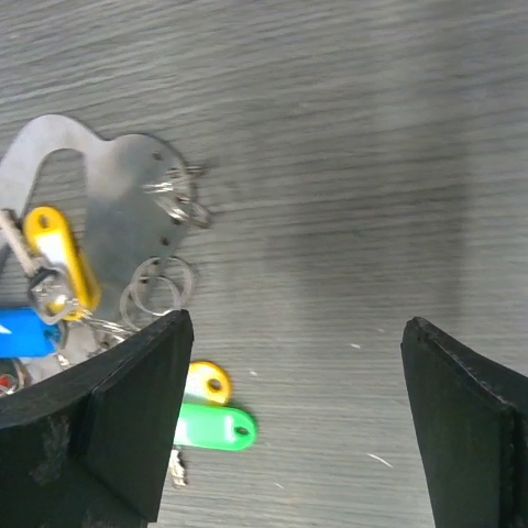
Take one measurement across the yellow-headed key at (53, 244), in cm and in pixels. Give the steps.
Physical size ~ 4.6 cm
Endpoints: (35, 208), (85, 308)
Apparent size = sqrt((85 - 35)**2 + (308 - 208)**2) = 112 px
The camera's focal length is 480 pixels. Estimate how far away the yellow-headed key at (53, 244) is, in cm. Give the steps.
Depth = focal length * physical size / apparent size = 480 * 4.6 / 112 = 19.7 cm
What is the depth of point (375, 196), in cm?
15.8
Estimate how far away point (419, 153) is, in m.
0.150
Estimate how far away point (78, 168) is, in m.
0.186
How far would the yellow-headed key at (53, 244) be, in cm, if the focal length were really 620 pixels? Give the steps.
Depth = focal length * physical size / apparent size = 620 * 4.6 / 112 = 25.5 cm
